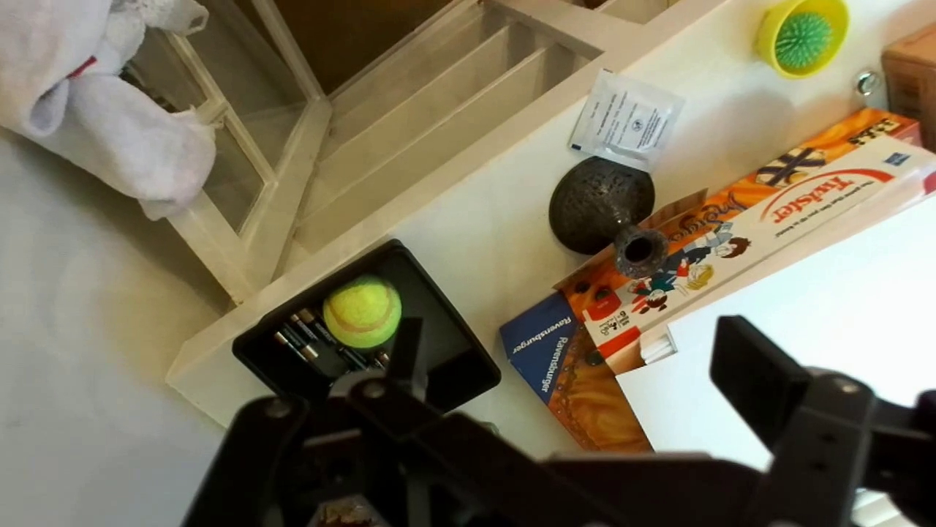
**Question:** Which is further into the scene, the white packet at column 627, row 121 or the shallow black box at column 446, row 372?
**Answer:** I think the shallow black box.

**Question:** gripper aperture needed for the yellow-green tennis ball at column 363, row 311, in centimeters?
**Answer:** It measures about 6.3 centimeters.

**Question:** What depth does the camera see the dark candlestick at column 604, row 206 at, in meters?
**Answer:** That's 0.448 meters.

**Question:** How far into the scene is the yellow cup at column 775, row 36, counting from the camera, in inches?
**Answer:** The camera is 15.2 inches from the yellow cup at column 775, row 36.

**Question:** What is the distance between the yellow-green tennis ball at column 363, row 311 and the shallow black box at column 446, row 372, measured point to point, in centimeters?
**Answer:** About 11.9 centimeters.

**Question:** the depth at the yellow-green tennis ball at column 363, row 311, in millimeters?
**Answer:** I'd estimate 437 millimeters.

